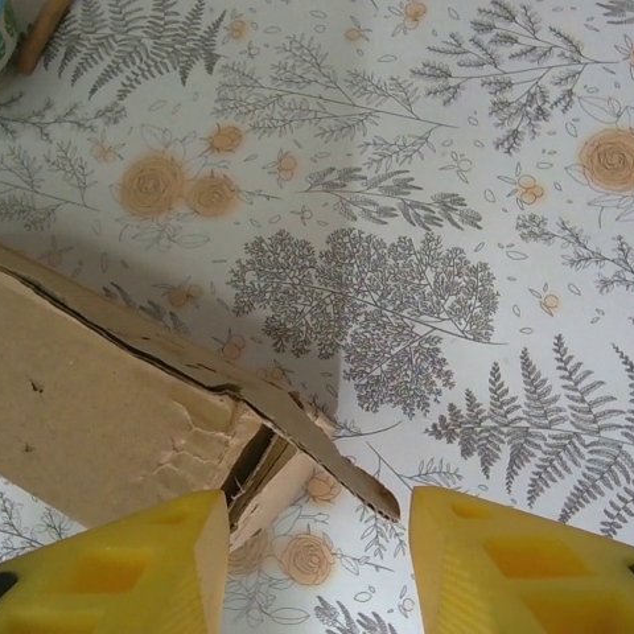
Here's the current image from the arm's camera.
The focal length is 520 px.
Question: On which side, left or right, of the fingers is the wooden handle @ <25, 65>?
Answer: The answer is left.

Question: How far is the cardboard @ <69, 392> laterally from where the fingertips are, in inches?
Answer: Roughly 2.7 in to the left for the cardboard @ <69, 392>.

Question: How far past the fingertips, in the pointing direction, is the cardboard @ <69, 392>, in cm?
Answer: About 5.1 cm along the axis.

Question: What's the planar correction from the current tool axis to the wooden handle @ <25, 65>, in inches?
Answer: The sideways and vertical offset from the gripper's axis to the wooden handle @ <25, 65> is 7.8 in to the left and 3.2 in up.

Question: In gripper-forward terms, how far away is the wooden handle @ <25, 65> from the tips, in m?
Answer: The wooden handle @ <25, 65> is 0.327 m ahead.

